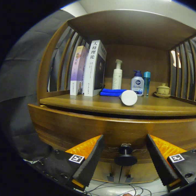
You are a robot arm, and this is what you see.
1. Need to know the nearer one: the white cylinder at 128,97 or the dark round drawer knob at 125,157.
The dark round drawer knob.
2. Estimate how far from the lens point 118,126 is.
13.6 centimeters.
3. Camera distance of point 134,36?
37.3 centimeters.
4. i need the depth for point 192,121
9.3 centimeters.
